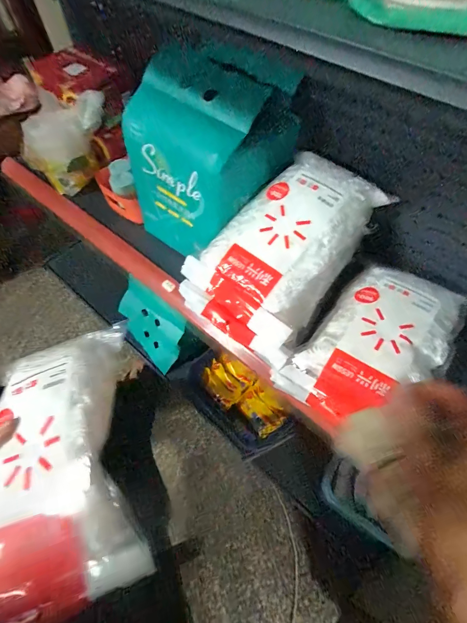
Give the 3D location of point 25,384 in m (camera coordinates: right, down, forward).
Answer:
(-0.231, 0.081, 0.352)

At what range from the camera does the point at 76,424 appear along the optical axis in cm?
30.7

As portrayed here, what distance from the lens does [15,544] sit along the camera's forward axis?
27.2 cm

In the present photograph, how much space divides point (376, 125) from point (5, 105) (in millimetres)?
1062

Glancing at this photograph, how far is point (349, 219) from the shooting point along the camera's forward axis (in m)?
0.441

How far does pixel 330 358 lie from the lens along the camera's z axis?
42.0cm

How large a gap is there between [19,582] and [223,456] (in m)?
0.628

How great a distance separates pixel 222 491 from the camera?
80.6 cm

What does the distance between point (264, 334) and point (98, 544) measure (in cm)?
28.4

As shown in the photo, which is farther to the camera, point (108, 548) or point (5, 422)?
point (5, 422)

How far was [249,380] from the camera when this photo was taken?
0.766 metres

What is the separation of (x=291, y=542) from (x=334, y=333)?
0.595 metres

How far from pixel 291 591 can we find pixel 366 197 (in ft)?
2.710

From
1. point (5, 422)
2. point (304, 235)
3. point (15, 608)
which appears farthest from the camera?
point (304, 235)

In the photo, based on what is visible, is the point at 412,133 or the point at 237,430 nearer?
the point at 412,133

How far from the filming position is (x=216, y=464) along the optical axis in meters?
0.842

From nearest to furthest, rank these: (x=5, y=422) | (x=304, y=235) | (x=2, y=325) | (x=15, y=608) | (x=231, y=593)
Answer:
(x=15, y=608), (x=5, y=422), (x=304, y=235), (x=231, y=593), (x=2, y=325)

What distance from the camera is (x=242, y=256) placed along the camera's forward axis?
0.442 metres

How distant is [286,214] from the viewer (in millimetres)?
445

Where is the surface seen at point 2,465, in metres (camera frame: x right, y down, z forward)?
(-0.228, 0.152, 0.313)

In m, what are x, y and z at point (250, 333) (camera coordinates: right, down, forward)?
(0.025, 0.031, 0.454)

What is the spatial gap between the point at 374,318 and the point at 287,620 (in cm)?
69.8

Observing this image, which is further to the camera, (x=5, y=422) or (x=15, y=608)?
(x=5, y=422)
